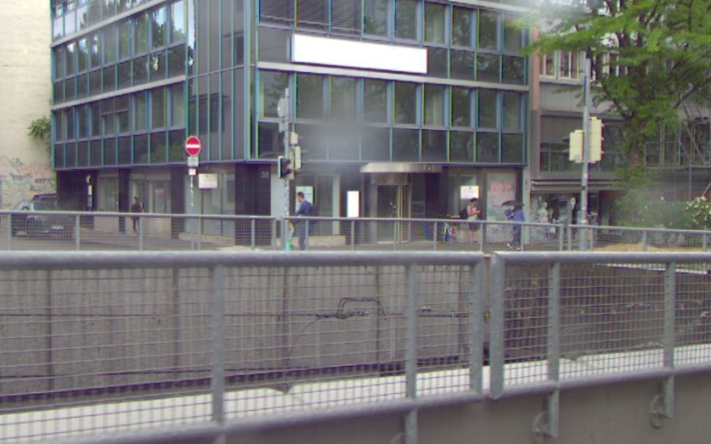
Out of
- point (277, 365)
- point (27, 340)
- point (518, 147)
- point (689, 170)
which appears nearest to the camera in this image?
point (27, 340)

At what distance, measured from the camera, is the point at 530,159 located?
38.0 meters

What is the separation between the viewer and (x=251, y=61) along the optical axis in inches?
1084

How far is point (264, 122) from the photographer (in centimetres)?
2788

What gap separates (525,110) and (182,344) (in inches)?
1115

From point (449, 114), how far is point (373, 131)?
968cm

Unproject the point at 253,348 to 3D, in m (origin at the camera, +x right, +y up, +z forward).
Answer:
(-1.59, -1.90, 13.02)

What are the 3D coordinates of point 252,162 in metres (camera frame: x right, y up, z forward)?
(-3.47, 1.92, 28.25)

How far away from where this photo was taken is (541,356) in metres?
4.40

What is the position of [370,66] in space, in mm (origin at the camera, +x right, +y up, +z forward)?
(461, 5414, 31009)

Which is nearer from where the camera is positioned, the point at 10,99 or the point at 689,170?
the point at 689,170

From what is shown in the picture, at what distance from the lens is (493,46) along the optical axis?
36.0 metres

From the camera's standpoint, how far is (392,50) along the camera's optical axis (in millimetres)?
31786

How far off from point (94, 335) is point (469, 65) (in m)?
26.2

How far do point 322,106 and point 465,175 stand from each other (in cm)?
906

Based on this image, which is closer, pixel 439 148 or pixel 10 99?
pixel 439 148

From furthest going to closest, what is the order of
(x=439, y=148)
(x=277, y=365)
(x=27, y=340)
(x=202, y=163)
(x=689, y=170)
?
(x=689, y=170) → (x=439, y=148) → (x=202, y=163) → (x=277, y=365) → (x=27, y=340)

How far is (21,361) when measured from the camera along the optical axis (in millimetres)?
10464

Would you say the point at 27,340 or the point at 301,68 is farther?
the point at 301,68

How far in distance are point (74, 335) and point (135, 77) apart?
2416 centimetres

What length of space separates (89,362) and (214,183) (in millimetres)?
22404

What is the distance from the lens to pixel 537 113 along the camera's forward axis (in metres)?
38.2

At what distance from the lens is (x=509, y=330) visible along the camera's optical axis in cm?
418
